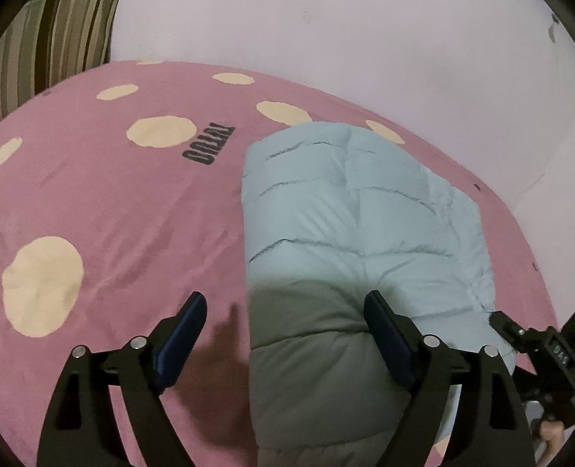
**depth from camera for the white wall at x=361, y=47
Answer in m.**
Close to 0.460 metres.

**Point to the pink bed cover, then give the depth in m.**
x=116, y=225, 0.157 metres

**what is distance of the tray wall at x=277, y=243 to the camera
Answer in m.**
I don't see the tray wall anywhere in the frame.

**Is the point at x=331, y=98 nearer than 0.4 metres to the camera or not? (Y/N)**
N

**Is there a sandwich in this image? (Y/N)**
N

